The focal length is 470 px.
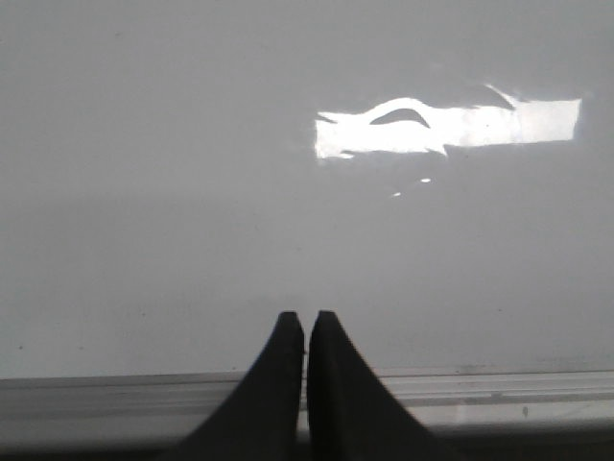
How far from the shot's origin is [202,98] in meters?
0.180

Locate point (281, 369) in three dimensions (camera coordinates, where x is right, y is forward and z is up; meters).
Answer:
(-0.005, 0.085, -0.028)

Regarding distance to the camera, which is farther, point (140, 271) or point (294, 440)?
point (140, 271)

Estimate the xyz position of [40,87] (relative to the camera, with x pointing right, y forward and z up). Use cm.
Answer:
(-9.9, 17.7, 4.6)

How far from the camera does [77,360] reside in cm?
15.9

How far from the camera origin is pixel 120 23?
0.179 m

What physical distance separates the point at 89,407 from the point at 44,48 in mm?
129

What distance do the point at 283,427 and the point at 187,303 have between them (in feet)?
0.351

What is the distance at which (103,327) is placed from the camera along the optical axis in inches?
6.41

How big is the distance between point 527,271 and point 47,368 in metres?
0.171

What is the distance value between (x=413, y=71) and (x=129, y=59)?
109 mm

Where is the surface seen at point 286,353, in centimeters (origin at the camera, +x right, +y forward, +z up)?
(-0.4, 9.0, -2.7)

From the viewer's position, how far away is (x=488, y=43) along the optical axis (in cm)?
19.0

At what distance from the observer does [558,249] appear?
17.9 centimetres

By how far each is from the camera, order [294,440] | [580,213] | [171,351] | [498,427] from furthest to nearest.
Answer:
[580,213] → [171,351] → [498,427] → [294,440]

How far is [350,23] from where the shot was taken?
186 mm

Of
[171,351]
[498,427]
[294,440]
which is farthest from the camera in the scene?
[171,351]

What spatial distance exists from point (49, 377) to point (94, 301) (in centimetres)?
2.8

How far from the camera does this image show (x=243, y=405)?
74 millimetres

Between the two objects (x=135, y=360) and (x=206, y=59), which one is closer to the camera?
(x=135, y=360)

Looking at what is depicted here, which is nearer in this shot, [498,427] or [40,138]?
[498,427]

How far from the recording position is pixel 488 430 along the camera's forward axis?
141 millimetres

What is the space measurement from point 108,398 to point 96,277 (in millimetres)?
44
